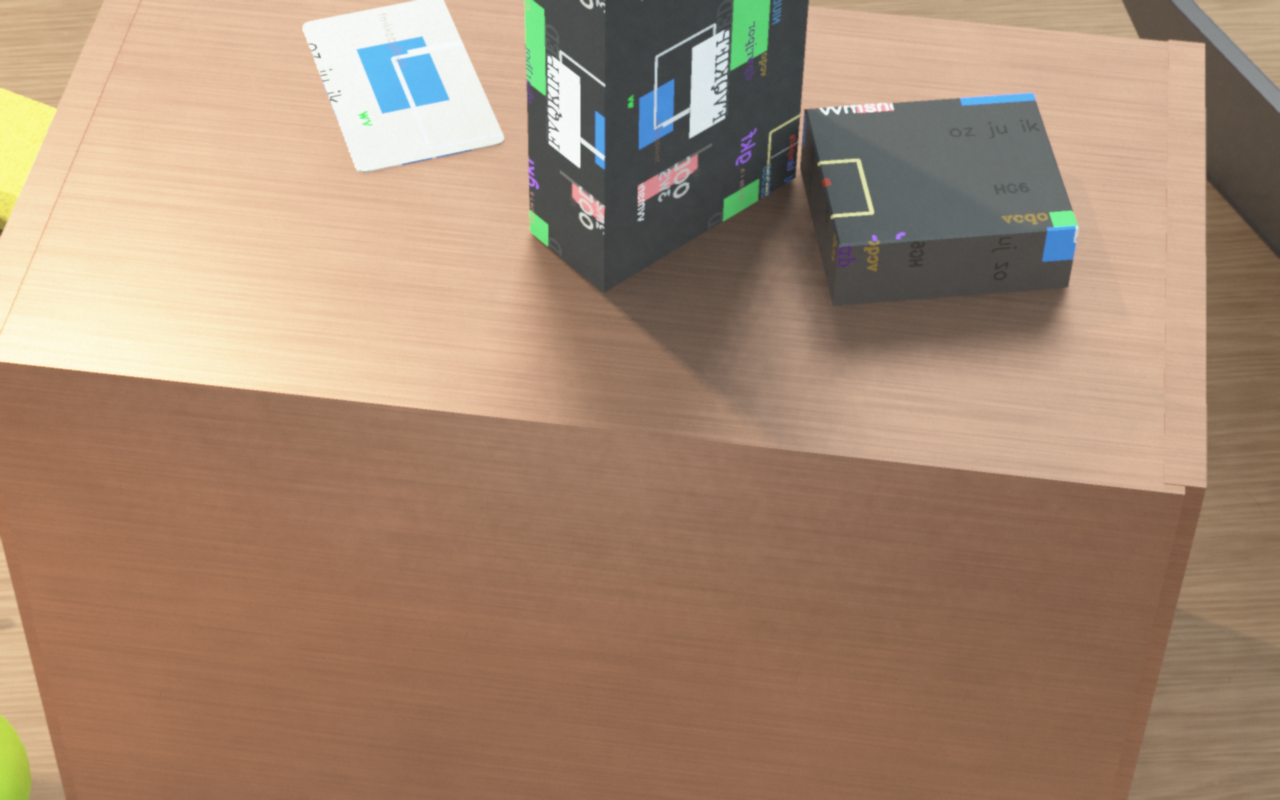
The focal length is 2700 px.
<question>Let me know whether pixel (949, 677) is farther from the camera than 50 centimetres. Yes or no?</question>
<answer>yes</answer>
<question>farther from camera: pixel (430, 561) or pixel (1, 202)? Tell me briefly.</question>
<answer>For pixel (430, 561) versus pixel (1, 202), the deeper object is pixel (1, 202).</answer>
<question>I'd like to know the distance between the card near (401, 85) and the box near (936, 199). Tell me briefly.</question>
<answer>Taking depth into account, the card near (401, 85) and the box near (936, 199) are 20.7 centimetres apart.</answer>
